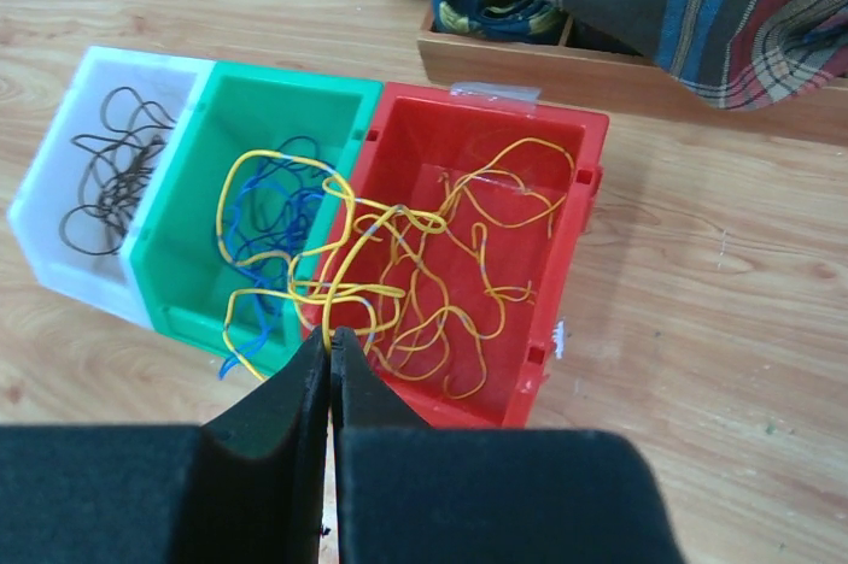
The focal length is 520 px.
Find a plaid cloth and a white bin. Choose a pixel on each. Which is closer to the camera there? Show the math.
Plaid cloth: pixel (753, 42), depth ~ 22.9 cm
White bin: pixel (167, 78), depth ~ 36.7 cm
Comparison: 22.9 < 36.7
Closer: plaid cloth
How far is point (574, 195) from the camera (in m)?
0.244
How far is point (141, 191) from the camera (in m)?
0.427
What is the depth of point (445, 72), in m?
0.354
